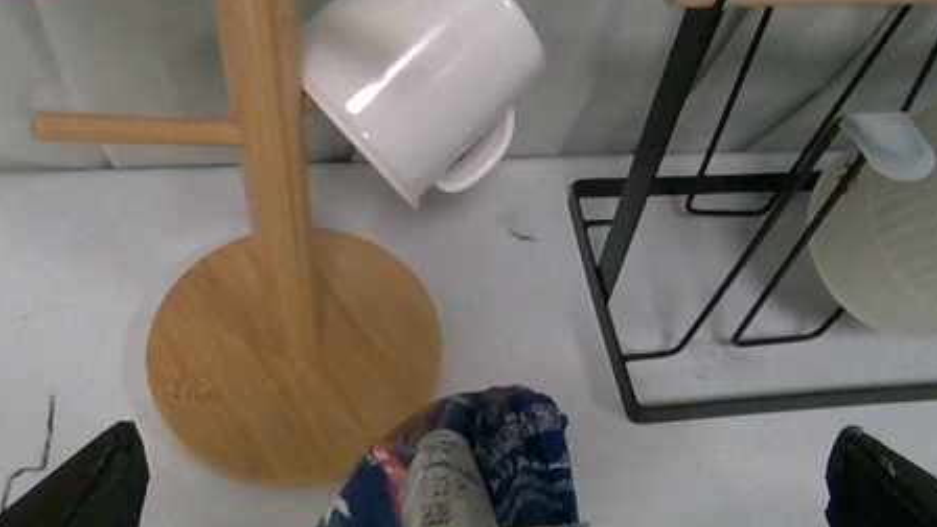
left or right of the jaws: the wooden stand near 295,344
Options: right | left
left
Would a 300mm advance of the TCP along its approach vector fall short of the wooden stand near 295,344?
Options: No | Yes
No
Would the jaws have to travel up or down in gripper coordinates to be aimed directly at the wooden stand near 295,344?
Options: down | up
down
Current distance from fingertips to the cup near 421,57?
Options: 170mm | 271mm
170mm
